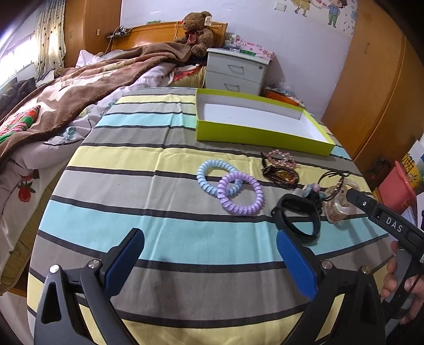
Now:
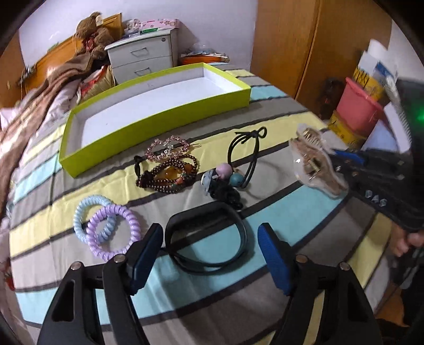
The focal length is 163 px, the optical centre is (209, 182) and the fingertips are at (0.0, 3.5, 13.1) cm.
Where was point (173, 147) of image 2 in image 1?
[286, 160]
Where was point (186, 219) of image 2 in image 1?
[296, 200]
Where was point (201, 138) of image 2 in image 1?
[300, 163]
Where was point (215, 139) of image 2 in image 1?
[308, 168]
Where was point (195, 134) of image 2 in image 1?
[296, 159]
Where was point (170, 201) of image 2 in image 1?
[281, 192]
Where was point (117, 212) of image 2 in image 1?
[249, 181]
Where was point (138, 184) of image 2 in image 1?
[264, 172]
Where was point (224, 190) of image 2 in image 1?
[316, 198]
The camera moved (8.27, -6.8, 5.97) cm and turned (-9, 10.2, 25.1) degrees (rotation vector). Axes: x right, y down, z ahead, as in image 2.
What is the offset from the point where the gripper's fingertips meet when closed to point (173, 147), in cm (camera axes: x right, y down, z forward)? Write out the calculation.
Match in image 1: (286, 160)
Lens distortion: too large to triangulate
Depth: about 17.1 cm
Right of the camera: about -3.9 cm
Down from the camera: about -3.8 cm
Offset = (right, down, depth) - fingertips = (-3.9, -3.8, 17.1) - (0.0, 3.5, 13.1) = (-3.9, -7.3, 4.0) cm
Is that point where the fingertips would close? no
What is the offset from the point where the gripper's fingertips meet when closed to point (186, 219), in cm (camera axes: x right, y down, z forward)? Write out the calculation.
Match in image 1: (296, 200)
Lens distortion: too large to triangulate
Depth: about 12.7 cm
Right of the camera = (x - centre x) * depth / focal length = (186 - 209) * 12.7 / 163 = -1.8 cm
Down from the camera = (y - centre y) * depth / focal length = (219 - 182) * 12.7 / 163 = 2.9 cm
Offset = (right, down, depth) - fingertips = (-1.8, 2.9, 12.7) - (0.0, 3.5, 13.1) = (-1.8, -0.6, -0.4) cm
Is that point where the fingertips would close? yes
